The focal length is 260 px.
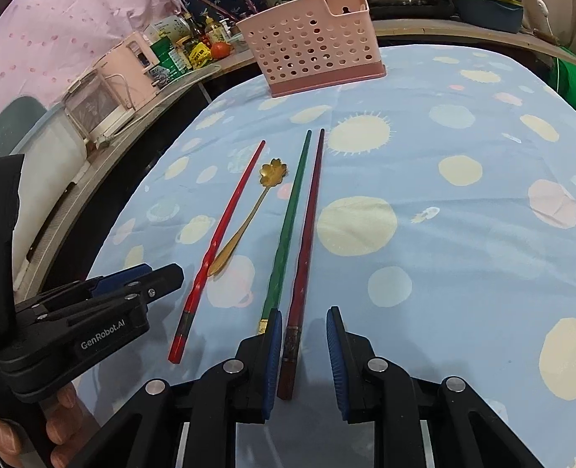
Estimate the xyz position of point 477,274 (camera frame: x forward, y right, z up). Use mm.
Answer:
(112, 103, -20)

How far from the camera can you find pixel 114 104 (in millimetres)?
579

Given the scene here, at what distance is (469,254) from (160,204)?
0.321 meters

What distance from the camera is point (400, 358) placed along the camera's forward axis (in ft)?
0.347

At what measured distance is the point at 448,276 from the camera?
0.389 ft

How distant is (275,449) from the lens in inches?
3.82

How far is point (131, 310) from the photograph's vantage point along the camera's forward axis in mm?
102

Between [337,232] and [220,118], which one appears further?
[220,118]

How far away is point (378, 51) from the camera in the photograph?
0.920 feet

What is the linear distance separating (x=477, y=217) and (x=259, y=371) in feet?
0.491

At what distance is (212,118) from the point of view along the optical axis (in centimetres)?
43.5

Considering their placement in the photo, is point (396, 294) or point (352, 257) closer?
point (396, 294)

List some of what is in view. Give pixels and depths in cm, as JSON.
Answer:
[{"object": "pink perforated utensil basket", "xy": [314, 44], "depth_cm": 28.7}, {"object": "green chopstick", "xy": [289, 219], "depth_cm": 18.9}, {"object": "red chopstick", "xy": [226, 218], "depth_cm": 21.8}, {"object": "gold flower-bowl spoon", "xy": [252, 215], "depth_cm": 21.0}, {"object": "dark maroon chopstick", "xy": [308, 232], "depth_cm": 17.5}]

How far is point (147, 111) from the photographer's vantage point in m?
0.509

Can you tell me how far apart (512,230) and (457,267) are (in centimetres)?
4.9

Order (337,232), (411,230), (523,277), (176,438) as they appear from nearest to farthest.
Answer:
1. (176,438)
2. (523,277)
3. (411,230)
4. (337,232)

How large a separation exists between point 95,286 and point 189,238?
0.100 m

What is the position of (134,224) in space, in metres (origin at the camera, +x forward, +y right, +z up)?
(0.301, -0.204, 0.016)
